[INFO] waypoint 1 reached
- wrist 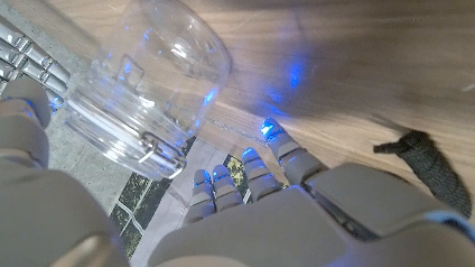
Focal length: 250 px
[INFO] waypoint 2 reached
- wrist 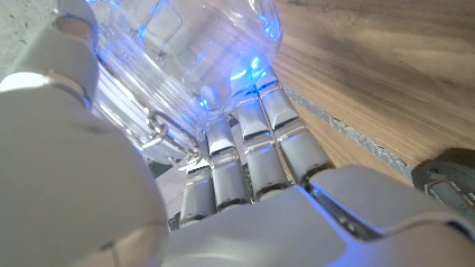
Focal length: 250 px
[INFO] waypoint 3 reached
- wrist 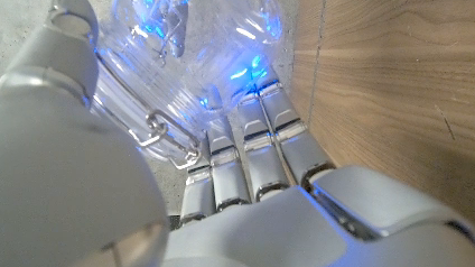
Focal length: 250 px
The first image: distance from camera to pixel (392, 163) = 173 mm.
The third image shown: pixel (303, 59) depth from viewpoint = 693 mm.
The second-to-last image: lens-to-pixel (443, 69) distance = 163 mm.
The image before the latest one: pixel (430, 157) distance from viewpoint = 202 mm.
